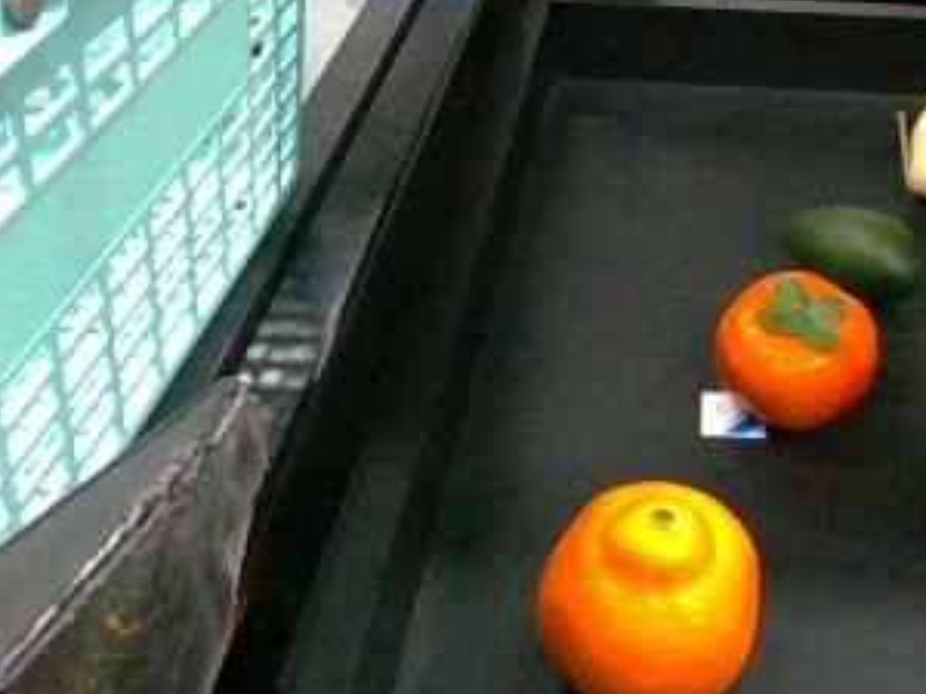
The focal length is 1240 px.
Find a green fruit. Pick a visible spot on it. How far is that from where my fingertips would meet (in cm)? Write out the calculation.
Where the fingertips would meet: pixel (747, 431), depth ≈ 10.2 cm
Green fruit: pixel (850, 245), depth ≈ 75.2 cm
Forward = object depth - fingertip depth = 75.2 - 10.2 = 65.0 cm
Right of the fingertips ≈ 12.0 cm
Down from the fingertips ≈ 2.3 cm
Total distance = sqrt(forward^2 + right^2 + down^2) = sqrt(65.0^2 + 12.0^2 + 2.3^2) = 66.1 cm
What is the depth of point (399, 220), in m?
0.58
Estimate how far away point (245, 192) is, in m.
0.49
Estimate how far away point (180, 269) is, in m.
0.44
